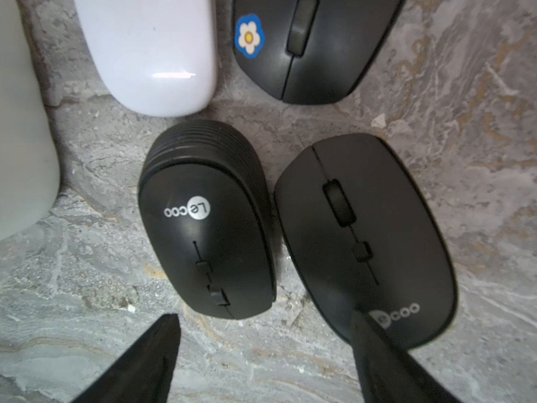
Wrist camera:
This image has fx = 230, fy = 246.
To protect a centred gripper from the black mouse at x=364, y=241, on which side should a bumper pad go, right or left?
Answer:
Right
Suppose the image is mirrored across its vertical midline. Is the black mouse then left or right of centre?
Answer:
Left
